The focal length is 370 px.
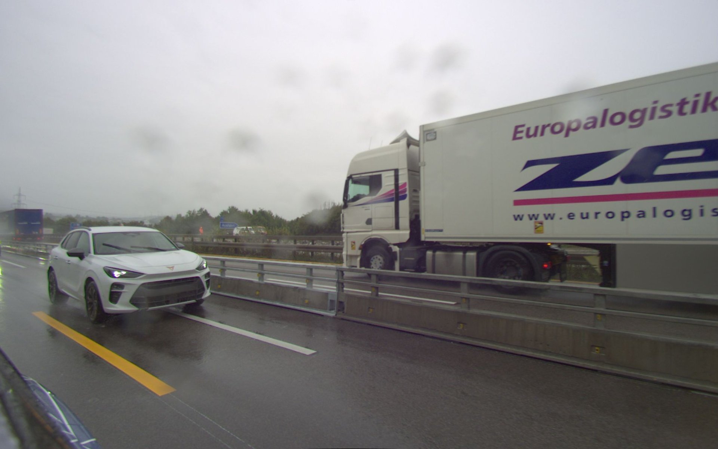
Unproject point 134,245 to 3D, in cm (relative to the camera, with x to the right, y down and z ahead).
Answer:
(-468, 46, 798)

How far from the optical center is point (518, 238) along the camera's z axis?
310 inches

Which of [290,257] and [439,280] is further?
[290,257]

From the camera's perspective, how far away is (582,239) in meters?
7.11

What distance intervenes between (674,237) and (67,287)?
35.6 feet

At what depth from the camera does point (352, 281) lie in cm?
1071

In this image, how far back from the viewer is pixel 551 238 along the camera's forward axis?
7.44m

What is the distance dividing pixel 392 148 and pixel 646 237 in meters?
5.85

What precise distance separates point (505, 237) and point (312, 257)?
11335 mm

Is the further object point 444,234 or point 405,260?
point 405,260

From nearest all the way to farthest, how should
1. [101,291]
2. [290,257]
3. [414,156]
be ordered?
[101,291] → [414,156] → [290,257]

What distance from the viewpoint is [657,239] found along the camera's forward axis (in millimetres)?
6382

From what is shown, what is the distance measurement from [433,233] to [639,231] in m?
4.04

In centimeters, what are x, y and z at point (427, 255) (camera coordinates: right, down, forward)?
(183, 79, 928)

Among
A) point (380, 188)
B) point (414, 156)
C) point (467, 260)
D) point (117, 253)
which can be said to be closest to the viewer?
point (117, 253)

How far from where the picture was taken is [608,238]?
6.85 m

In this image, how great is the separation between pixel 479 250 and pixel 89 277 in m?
7.60

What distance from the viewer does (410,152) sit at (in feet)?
32.1

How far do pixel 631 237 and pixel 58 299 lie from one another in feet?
36.5

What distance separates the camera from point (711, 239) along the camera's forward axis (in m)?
5.94

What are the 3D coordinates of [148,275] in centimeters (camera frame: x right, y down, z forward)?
(-378, 94, 688)

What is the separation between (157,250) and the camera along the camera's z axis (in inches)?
319

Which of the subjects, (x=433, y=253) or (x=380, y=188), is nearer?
(x=433, y=253)
